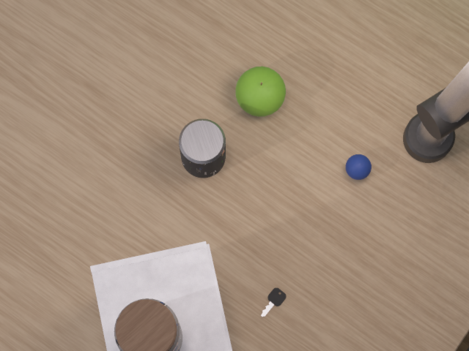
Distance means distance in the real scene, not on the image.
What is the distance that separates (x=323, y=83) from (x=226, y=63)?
16.8 cm

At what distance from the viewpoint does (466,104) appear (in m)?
1.63

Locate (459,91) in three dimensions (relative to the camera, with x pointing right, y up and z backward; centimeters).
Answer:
(31.0, 11.6, -160.3)

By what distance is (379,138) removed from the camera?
194.4 centimetres

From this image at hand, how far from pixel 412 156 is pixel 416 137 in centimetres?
3.9

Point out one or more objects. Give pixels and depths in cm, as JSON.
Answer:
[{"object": "can", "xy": [202, 148], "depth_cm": 182.4}, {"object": "key", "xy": [274, 300], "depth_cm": 188.0}]

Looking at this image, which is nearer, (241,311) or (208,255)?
(208,255)

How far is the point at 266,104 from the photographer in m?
1.89

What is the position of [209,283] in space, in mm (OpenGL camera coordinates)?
(-35, -149, -1601)

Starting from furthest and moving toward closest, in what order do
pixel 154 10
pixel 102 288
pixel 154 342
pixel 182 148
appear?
pixel 154 10
pixel 182 148
pixel 102 288
pixel 154 342

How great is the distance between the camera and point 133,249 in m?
1.90

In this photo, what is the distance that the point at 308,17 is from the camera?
1.99 m

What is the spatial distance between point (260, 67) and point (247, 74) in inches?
0.99

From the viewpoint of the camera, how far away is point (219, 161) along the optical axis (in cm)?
185.5

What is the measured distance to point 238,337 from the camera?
186.9 cm

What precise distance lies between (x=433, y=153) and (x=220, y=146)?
0.36 m

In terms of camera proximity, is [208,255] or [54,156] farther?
[54,156]

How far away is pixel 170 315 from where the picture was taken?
145.9 cm
